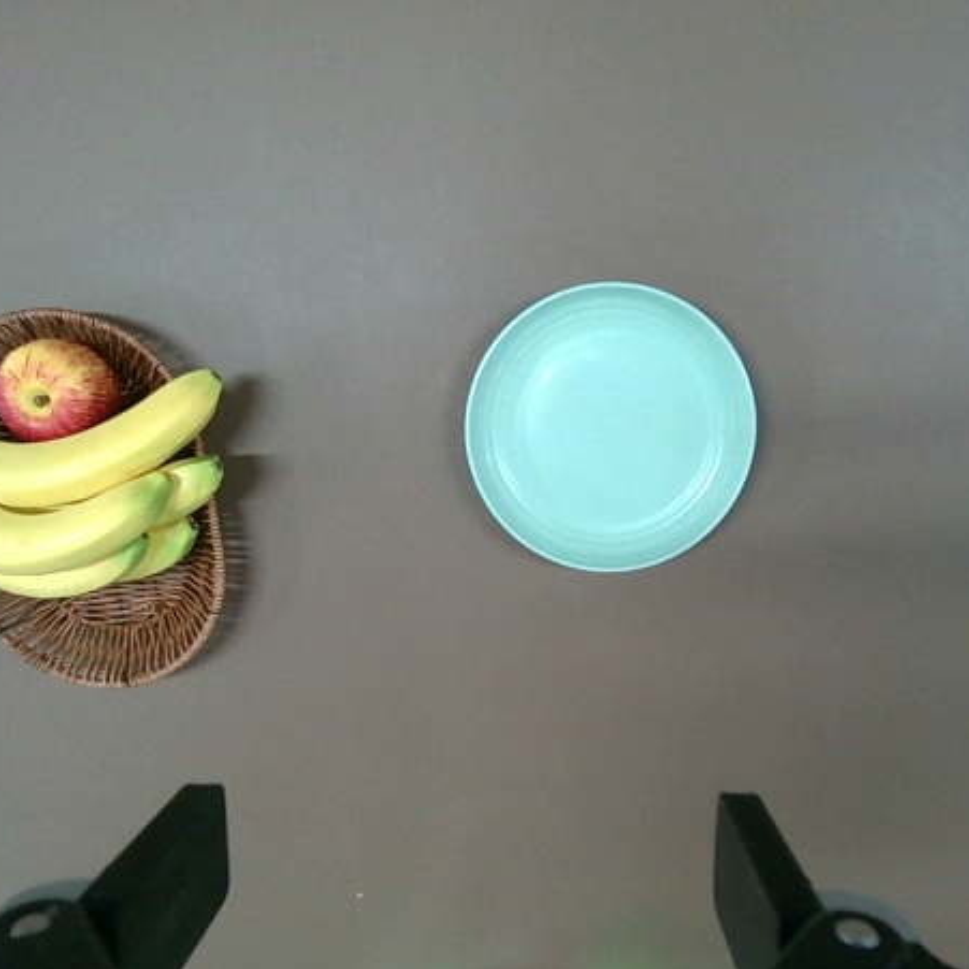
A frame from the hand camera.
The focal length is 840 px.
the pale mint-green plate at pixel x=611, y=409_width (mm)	198
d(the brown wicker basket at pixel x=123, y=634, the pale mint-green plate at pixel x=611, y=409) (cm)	41.3
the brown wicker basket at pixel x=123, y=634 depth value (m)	0.644
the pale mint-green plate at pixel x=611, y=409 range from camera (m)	0.587
